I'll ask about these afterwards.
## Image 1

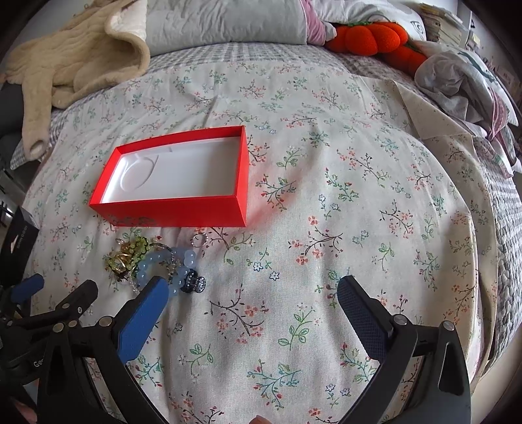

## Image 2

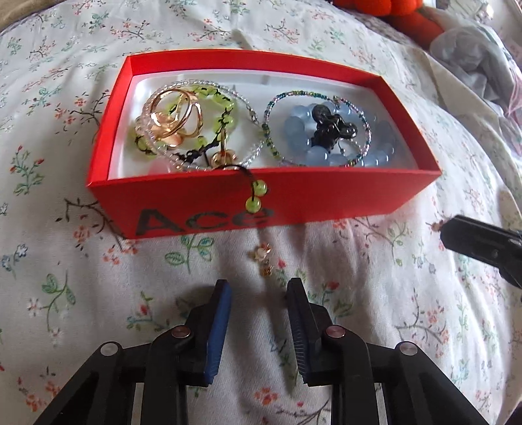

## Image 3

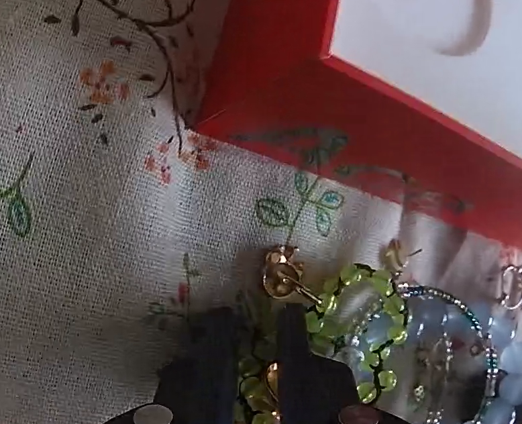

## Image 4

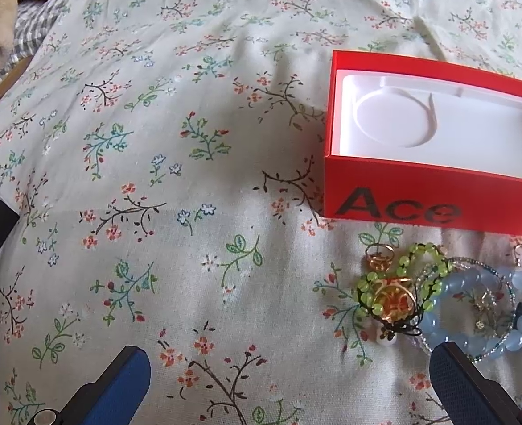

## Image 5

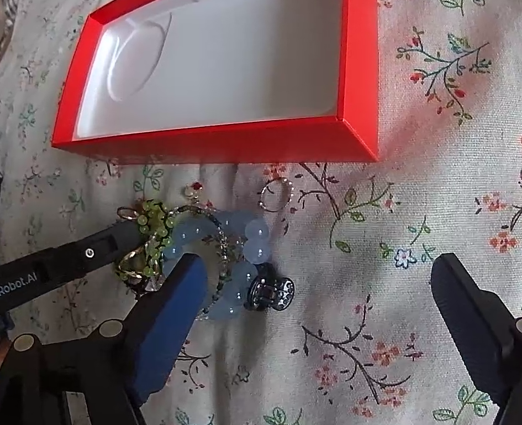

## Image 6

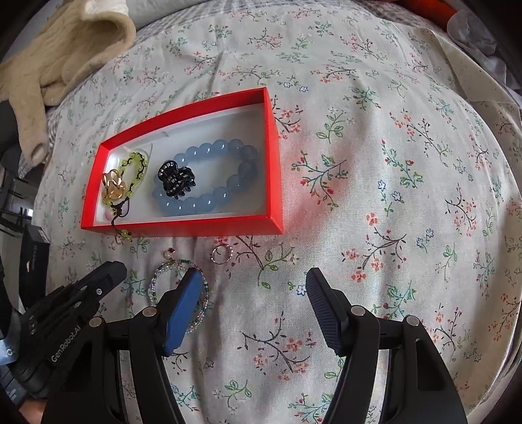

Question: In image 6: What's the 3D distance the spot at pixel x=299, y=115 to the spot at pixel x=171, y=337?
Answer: About 19.5 centimeters

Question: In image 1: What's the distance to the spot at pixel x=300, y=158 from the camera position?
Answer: About 24.9 centimeters

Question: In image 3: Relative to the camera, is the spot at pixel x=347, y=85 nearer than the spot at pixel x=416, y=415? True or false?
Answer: True

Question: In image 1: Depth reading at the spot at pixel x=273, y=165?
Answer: About 24.5 centimeters

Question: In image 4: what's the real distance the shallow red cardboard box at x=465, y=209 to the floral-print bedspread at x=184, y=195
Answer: About 16.7 centimeters

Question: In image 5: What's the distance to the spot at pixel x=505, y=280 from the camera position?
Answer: About 11.3 centimeters

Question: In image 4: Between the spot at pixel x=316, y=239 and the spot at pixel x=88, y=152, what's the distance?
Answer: About 19.2 centimeters

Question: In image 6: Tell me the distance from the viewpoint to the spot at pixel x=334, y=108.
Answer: About 16.5 centimeters

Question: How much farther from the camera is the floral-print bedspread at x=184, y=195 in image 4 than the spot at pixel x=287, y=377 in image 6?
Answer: 8.8 centimeters

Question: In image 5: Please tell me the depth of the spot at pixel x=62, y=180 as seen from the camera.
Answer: About 24.8 centimeters

